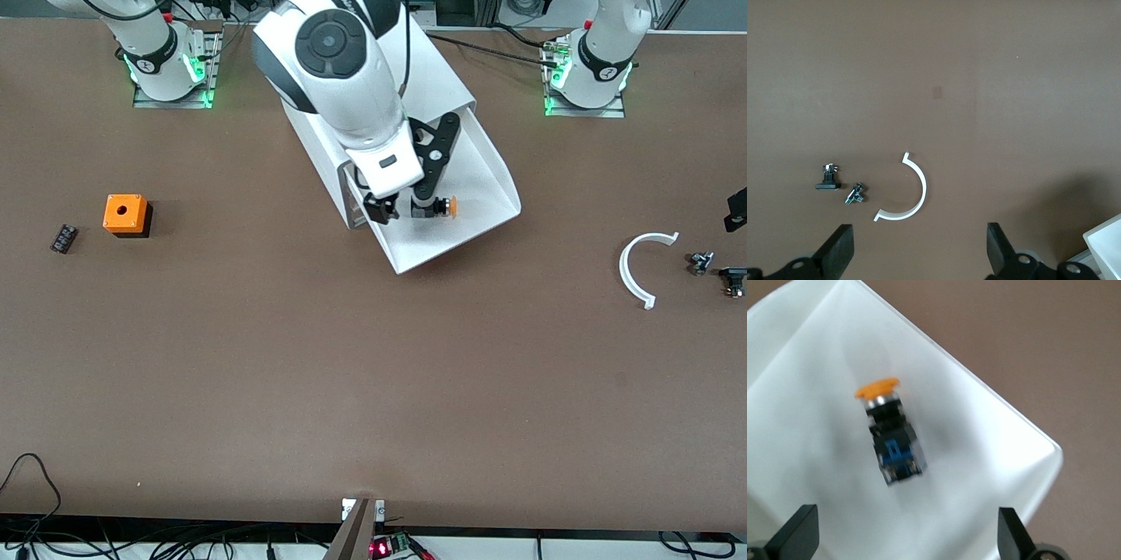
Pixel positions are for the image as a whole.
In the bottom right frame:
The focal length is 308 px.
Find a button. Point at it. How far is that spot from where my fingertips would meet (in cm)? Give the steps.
Where the fingertips would meet: pixel (910, 514), depth ~ 16.4 cm
Button: pixel (890, 436), depth ~ 23.5 cm
Forward = object depth - fingertip depth = 23.5 - 16.4 = 7.1 cm
Right of the fingertips ~ -2.0 cm
Down from the fingertips ~ -3.4 cm
Straight-line distance = sqrt(forward**2 + right**2 + down**2) = sqrt(7.1**2 + (-2.0)**2 + (-3.4)**2) = 8.1 cm
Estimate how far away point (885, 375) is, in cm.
27.5
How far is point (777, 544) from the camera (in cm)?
11.5
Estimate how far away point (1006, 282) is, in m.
0.465
